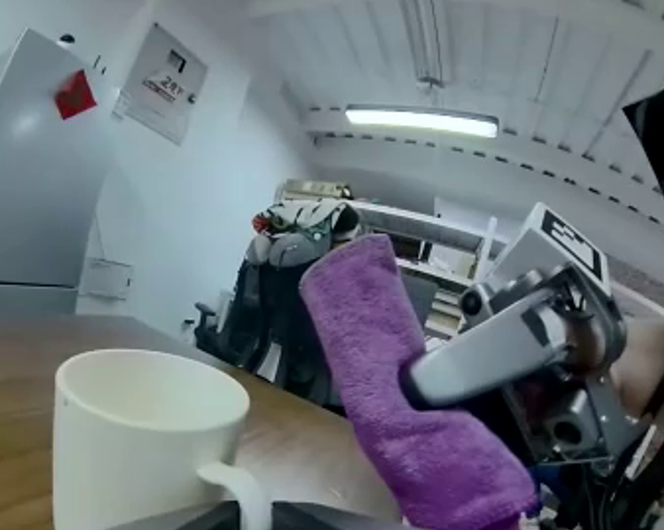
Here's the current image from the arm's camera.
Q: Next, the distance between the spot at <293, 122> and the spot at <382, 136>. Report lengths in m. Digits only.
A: 1.07
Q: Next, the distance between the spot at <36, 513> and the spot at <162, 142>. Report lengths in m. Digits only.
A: 2.05
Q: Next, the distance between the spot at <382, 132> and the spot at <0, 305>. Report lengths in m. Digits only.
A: 3.85
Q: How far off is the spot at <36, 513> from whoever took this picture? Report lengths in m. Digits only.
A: 0.07
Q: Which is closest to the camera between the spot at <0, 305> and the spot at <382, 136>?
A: spot at <0, 305>
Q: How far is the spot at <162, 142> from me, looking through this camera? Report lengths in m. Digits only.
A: 1.68
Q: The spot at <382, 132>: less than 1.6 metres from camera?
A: nope
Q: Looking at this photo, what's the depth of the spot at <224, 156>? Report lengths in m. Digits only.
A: 2.27
